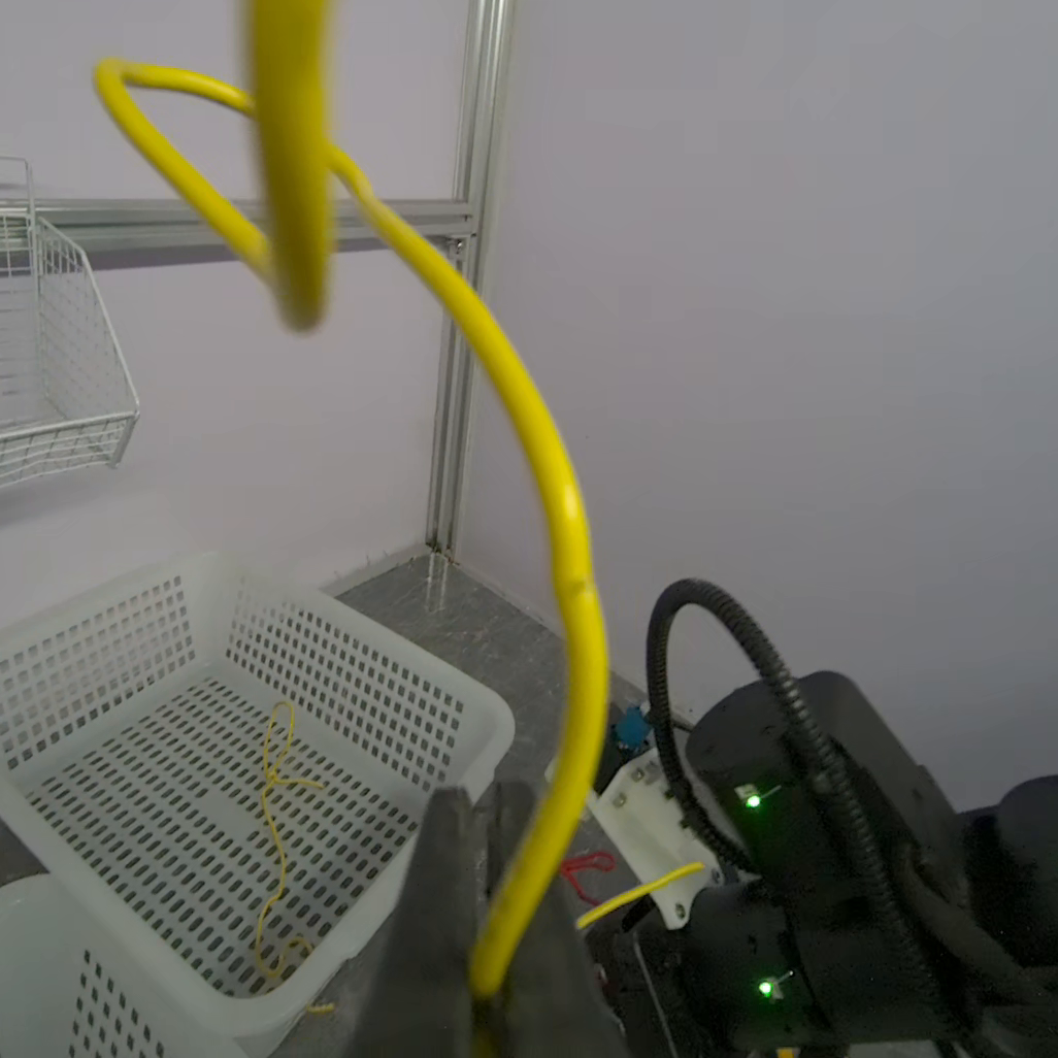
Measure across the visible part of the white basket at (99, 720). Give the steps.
Physical size ≈ 26.7 cm
Edges: (71, 892), (328, 597)
Apparent size = √((328 - 71)² + (892 - 597)²) = 391 px
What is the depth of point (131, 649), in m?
0.593
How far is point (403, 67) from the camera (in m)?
0.681
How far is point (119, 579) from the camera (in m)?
0.590
